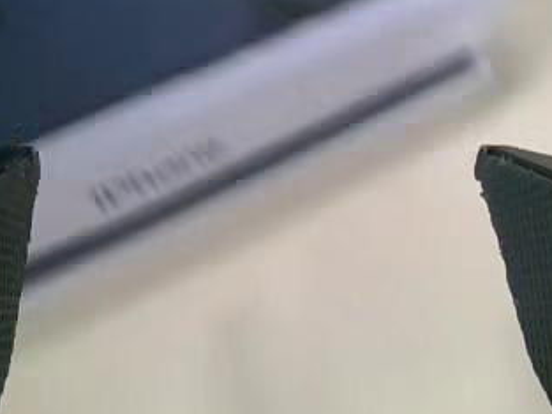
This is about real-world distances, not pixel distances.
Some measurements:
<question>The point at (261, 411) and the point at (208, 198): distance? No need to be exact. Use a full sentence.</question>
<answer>The distance of the point at (261, 411) from the point at (208, 198) is about 48mm.</answer>
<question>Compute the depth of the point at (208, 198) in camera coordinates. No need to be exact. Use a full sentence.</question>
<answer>From the viewpoint of this photo, the point at (208, 198) is 161mm away.</answer>
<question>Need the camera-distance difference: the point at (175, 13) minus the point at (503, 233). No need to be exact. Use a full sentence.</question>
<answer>Relative to the camera, the point at (175, 13) is deeper than the point at (503, 233) by 42mm.</answer>
